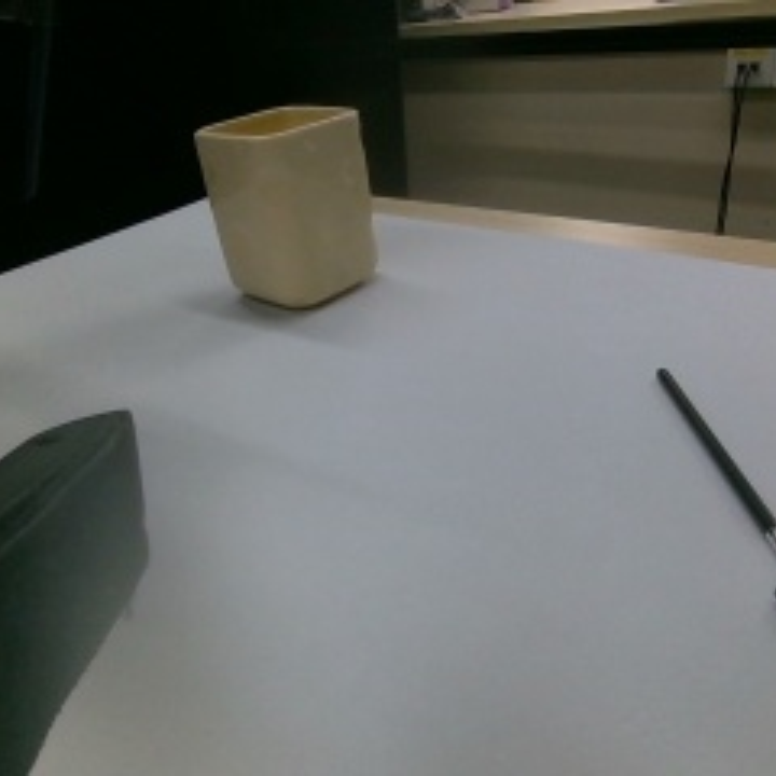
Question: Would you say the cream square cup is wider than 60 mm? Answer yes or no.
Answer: Yes

